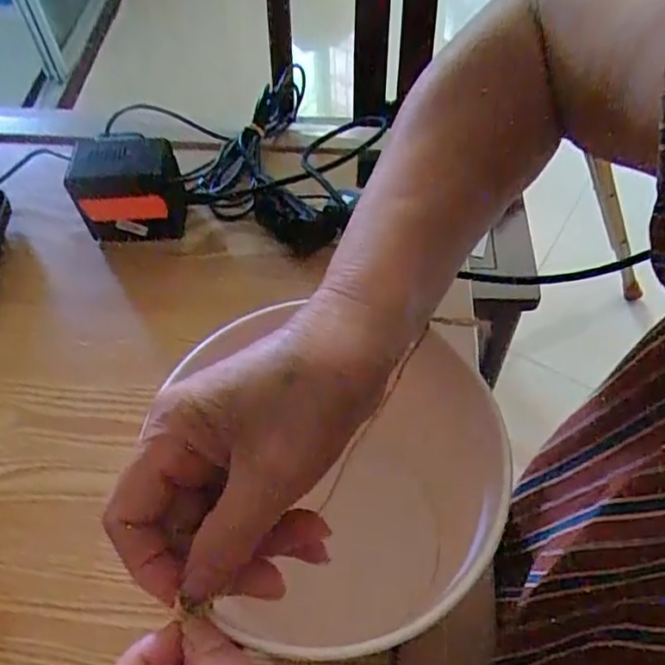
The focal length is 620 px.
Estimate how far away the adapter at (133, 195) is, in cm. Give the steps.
Edges: (64, 185), (184, 186)
True span ≈ 9.9 cm
Span in pixels = √((184 - 64)² + (186 - 185)²) = 120 px
Depth = focal length · true span / span in pixels = 620 · 9.9 / 120 = 51.1 cm
